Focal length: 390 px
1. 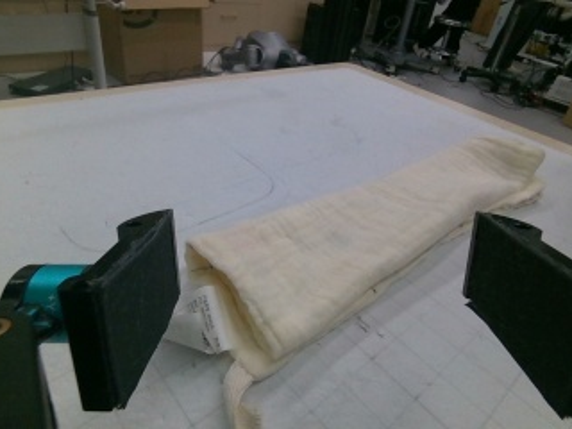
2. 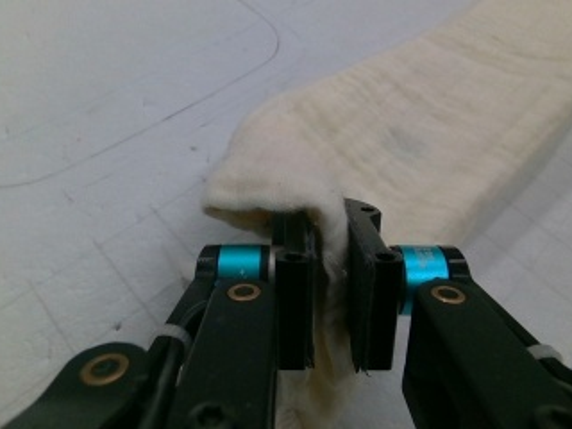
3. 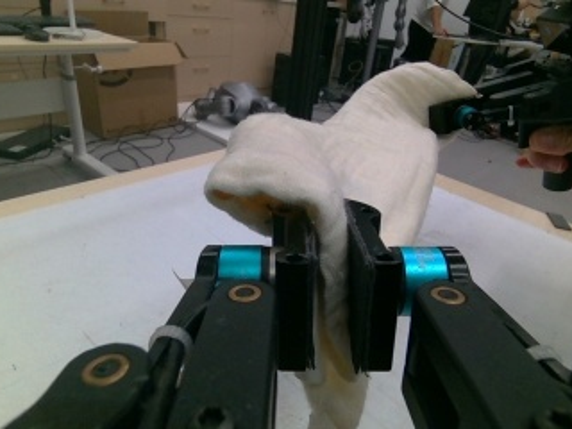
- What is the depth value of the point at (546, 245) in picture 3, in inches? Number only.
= 17.5
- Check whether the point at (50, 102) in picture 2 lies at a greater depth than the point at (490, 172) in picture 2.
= yes
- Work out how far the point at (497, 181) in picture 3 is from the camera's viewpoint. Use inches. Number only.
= 95.9
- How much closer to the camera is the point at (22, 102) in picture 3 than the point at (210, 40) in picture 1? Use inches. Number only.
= 42.0
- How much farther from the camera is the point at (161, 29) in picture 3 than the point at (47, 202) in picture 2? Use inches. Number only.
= 95.4
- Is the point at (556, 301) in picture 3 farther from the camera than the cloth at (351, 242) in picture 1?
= yes
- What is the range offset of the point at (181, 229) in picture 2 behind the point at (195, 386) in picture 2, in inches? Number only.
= 2.9
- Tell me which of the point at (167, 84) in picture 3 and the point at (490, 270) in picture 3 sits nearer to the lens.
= point at (490, 270) in picture 3
